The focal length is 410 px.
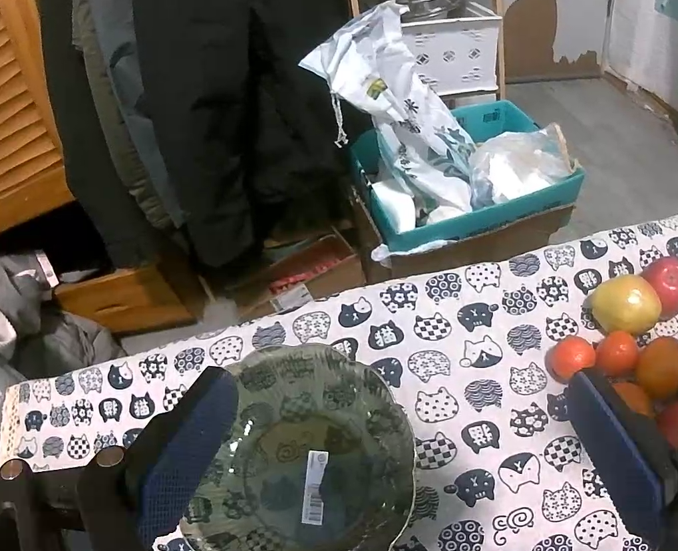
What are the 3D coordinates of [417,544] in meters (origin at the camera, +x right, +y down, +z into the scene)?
(0.057, 0.228, 0.286)

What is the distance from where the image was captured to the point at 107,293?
0.839m

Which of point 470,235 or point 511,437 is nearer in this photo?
point 511,437

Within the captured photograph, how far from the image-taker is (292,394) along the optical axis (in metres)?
0.419

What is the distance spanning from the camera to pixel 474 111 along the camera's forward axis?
0.728m

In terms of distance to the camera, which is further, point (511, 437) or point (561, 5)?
point (561, 5)

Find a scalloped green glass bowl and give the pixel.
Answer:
(303, 477)

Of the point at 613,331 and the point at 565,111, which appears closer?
the point at 613,331

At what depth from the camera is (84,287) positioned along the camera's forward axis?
0.822m

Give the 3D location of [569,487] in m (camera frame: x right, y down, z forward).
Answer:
(0.202, 0.200, 0.294)

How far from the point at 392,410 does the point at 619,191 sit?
1.095 meters

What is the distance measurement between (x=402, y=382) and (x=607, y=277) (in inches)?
11.23

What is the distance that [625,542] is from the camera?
23.4 centimetres

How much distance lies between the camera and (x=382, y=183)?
0.669 m

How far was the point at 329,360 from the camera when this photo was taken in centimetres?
40.4

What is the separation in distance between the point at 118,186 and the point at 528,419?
63.5 centimetres

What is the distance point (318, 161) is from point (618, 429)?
2.008 feet

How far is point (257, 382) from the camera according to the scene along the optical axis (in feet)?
1.399
